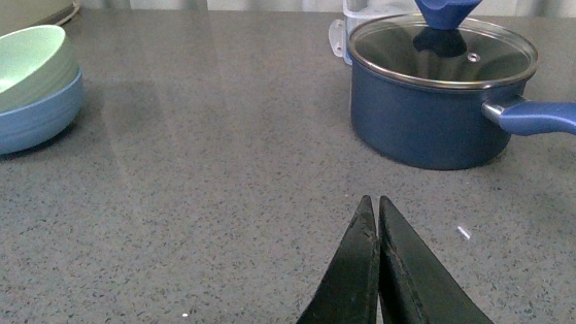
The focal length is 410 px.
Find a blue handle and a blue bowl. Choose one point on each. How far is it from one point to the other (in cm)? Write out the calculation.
Blue handle: pixel (443, 8), depth: about 34.2 cm
Blue bowl: pixel (28, 125), depth: about 35.7 cm
Offset across the image: about 37.3 cm
Depth offset = 35.7 - 34.2 = 1.5 cm
Total distance = sqrt(offset across the image^2 + depth offset^2) = sqrt(37.3^2 + 1.5^2) = 37.3 cm
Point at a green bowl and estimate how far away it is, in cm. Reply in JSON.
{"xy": [46, 63], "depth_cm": 35.9}
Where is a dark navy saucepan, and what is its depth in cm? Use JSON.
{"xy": [451, 91], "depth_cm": 31.3}
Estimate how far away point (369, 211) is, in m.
0.092
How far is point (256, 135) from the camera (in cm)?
41.5
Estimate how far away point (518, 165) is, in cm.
37.0
